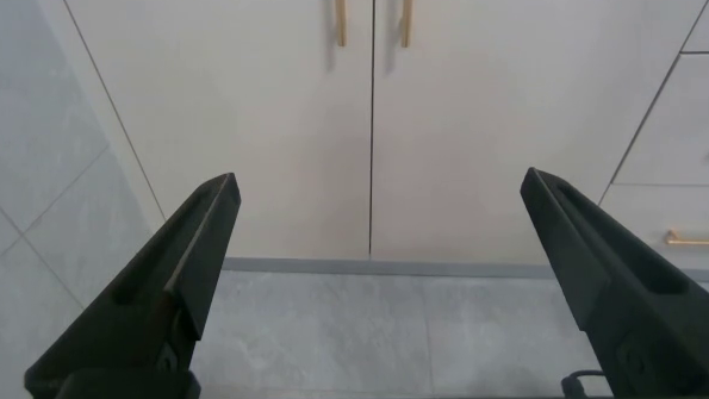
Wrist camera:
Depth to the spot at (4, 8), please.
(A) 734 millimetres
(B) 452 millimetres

B

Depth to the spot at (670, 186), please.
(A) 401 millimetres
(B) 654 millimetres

B

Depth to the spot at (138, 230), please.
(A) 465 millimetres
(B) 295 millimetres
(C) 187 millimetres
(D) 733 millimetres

D

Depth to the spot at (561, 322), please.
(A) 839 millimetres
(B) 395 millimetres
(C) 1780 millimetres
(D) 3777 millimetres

A

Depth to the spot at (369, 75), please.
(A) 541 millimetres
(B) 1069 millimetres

A

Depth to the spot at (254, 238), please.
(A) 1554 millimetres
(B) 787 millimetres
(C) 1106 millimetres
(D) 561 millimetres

B

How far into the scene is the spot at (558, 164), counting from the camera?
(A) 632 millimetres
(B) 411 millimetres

A

